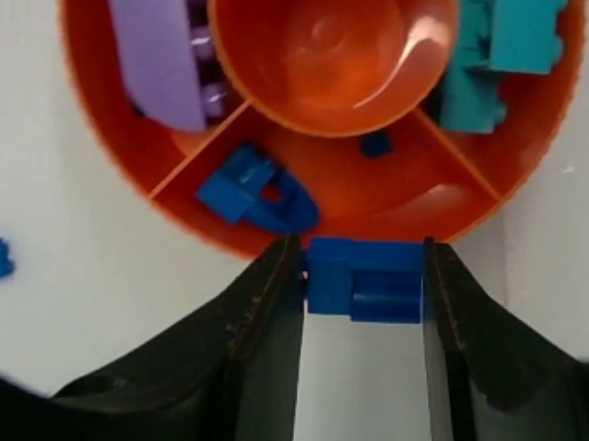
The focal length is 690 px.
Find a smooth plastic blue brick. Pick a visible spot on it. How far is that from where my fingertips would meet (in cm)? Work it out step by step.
Where the fingertips would meet: at (363, 259), depth: about 14.9 cm
Smooth plastic blue brick: at (359, 279), depth: about 14.9 cm
Ahead = object depth - fingertip depth = 14.9 - 14.9 = 0.0 cm
Right of the fingertips: about -0.1 cm
Down from the fingertips: about 0.4 cm
Distance = sqrt(ahead^2 + right^2 + down^2) = sqrt(0.0^2 + (-0.1)^2 + 0.4^2) = 0.4 cm
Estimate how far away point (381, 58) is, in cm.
26.1
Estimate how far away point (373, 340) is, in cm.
30.5
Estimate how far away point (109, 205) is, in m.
0.285
